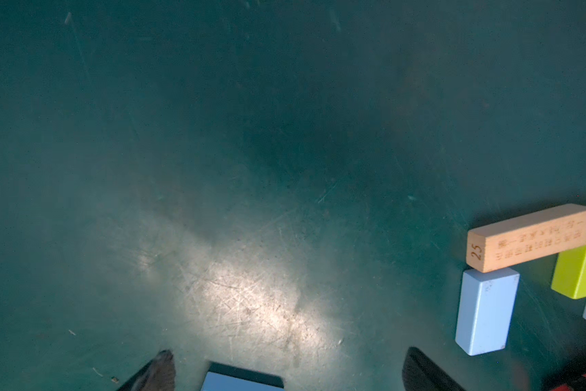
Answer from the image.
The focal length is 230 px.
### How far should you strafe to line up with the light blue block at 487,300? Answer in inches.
Right 5.3 in.

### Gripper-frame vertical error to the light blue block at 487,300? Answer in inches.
Down 1.2 in.

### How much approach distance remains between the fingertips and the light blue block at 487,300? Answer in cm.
5.2 cm.

